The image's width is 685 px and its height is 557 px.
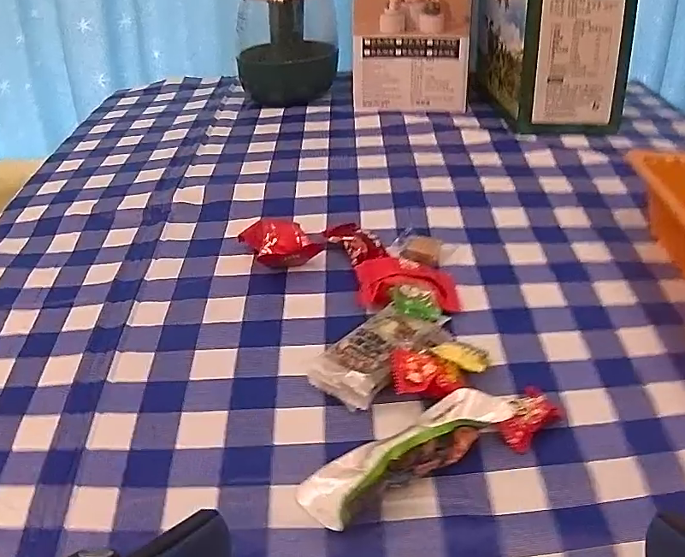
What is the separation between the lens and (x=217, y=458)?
33.0 centimetres

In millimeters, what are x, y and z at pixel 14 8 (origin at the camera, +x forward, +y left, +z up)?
(1088, 673, 554)

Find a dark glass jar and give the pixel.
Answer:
(287, 38)

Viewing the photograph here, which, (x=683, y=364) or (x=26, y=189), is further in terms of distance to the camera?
(x=26, y=189)

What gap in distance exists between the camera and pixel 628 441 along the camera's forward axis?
31.9 cm

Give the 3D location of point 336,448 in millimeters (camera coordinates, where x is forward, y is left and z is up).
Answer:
(331, 4, -89)

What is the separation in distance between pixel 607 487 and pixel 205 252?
338 millimetres

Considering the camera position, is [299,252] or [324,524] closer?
[324,524]

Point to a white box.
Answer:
(414, 34)

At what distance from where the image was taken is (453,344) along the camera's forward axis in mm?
355

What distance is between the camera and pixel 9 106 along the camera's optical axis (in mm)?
1212

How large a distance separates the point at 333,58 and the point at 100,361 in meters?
0.487

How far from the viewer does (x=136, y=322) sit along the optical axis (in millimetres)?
428

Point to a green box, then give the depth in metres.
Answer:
[559, 47], 0.604 metres

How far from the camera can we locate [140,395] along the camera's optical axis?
0.371 m

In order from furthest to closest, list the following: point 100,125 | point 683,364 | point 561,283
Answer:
point 100,125, point 561,283, point 683,364

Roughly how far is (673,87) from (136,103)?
0.820 m

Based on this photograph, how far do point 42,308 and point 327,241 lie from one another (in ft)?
0.744

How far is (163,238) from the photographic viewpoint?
515 millimetres

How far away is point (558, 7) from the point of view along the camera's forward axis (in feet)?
1.896
